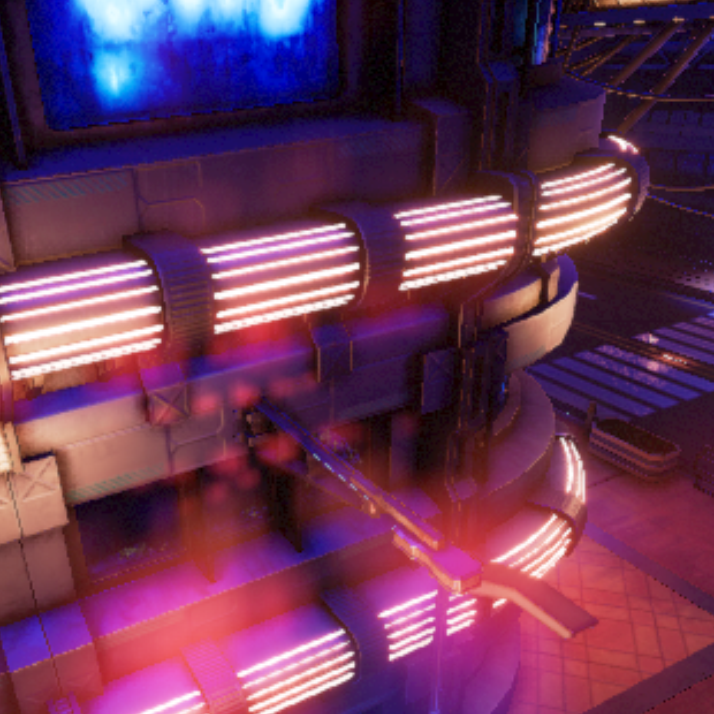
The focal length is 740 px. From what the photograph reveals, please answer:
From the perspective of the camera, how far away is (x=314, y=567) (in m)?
8.72

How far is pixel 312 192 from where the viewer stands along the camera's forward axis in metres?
7.09

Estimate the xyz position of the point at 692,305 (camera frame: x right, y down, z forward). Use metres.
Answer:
(13.62, -1.93, 33.96)

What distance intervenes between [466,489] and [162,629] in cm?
408

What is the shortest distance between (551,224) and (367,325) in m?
2.05

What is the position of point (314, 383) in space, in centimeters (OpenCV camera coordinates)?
(-50, 31, 783)

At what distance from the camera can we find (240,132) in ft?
22.5

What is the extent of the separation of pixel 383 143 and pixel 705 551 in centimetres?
1439

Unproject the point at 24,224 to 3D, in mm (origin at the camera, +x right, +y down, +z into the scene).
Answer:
(-2672, -1050, 5647)

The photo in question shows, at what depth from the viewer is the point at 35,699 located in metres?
6.90

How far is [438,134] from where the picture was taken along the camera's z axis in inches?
297

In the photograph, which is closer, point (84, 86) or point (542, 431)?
point (84, 86)

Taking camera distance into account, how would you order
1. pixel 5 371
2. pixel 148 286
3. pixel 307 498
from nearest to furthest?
pixel 5 371 < pixel 148 286 < pixel 307 498

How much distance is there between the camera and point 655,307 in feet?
111

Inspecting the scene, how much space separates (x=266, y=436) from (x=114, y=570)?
8.00 feet

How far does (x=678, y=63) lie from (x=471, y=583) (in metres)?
11.6

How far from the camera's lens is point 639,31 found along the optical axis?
47.8 feet

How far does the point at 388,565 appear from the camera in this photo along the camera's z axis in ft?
31.0

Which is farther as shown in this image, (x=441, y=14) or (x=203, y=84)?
(x=441, y=14)

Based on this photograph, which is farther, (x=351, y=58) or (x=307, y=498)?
(x=307, y=498)

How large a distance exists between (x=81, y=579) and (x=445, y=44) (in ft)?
21.9

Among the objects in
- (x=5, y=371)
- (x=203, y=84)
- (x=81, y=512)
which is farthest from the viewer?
(x=81, y=512)

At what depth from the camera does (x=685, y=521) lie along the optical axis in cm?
1888
